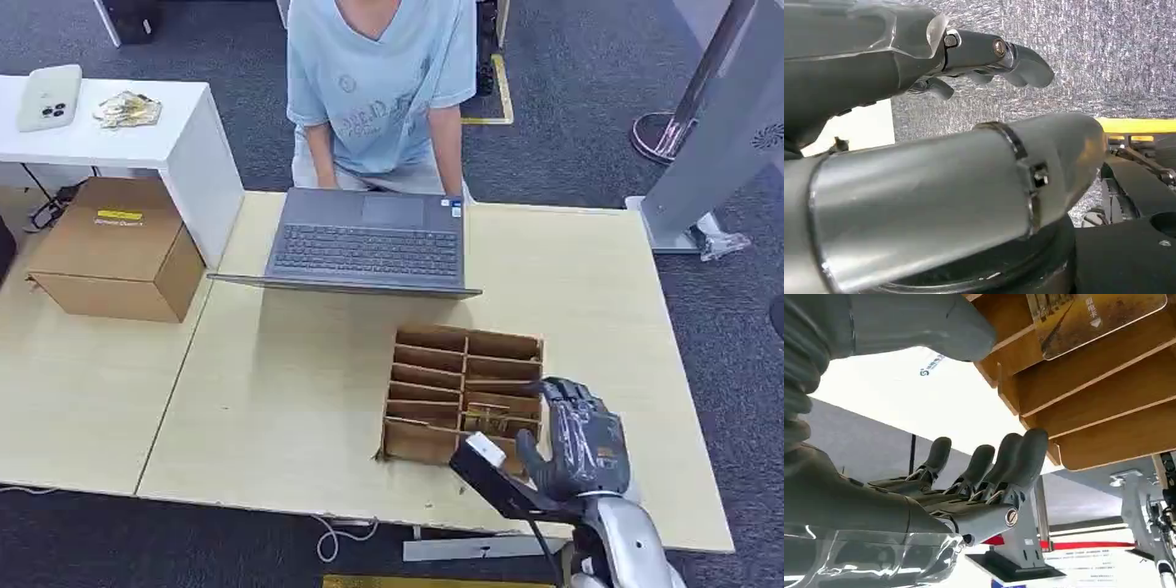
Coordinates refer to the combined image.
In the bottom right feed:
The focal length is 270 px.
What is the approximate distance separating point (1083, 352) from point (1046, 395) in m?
0.035

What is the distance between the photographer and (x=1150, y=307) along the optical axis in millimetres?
105

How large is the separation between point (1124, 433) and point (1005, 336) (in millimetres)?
108

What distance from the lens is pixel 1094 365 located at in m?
0.157

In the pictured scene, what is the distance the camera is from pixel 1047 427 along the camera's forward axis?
19.4cm

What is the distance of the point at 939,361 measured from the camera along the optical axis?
26.5cm

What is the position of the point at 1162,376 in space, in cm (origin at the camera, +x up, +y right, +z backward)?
(3.9, 11.0, -15.6)

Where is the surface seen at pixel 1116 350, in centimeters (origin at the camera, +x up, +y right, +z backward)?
(5.2, 7.8, -14.9)

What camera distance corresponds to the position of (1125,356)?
0.144 metres

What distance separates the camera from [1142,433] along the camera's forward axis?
17.5cm

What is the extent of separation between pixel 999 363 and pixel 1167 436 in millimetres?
119

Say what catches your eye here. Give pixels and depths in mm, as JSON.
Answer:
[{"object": "yellowish printed card", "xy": [1095, 316], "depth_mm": 118}]

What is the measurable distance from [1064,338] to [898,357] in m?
0.176

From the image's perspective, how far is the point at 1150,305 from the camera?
10.5 centimetres

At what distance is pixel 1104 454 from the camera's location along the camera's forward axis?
0.618 ft
